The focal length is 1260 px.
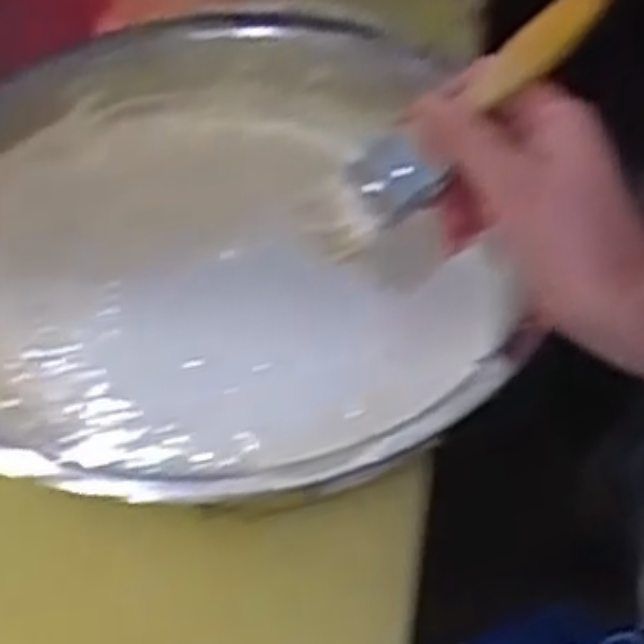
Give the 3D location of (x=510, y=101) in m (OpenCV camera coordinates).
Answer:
(0.078, -0.091, 0.539)

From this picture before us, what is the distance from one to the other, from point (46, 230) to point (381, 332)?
0.201 meters

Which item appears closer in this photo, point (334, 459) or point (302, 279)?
point (334, 459)

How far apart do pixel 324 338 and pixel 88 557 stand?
0.174 m

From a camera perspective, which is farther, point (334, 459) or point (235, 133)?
point (235, 133)

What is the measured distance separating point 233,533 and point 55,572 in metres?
0.082

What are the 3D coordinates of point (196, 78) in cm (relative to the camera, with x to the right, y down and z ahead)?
(-7.4, -14.2, 74.4)

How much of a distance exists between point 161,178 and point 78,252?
7.0 cm

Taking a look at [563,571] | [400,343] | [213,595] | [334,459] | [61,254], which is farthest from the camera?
[563,571]

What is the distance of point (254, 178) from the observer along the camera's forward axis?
742mm

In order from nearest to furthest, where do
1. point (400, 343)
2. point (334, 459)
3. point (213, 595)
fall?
point (334, 459) → point (213, 595) → point (400, 343)

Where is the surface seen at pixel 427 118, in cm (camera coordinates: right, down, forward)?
(4.3, -8.5, 54.0)

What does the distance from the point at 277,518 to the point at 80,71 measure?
0.989ft

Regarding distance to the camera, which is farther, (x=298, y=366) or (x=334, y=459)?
(x=298, y=366)

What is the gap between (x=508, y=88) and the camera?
21.18 inches

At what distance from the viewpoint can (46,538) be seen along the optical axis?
545 mm

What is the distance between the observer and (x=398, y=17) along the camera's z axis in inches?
34.57

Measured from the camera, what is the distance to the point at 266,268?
0.684 m

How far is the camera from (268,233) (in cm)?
72.0

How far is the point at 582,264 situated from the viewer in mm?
525

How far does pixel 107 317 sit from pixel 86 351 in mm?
26

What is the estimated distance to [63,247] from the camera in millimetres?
701

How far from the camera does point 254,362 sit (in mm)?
640
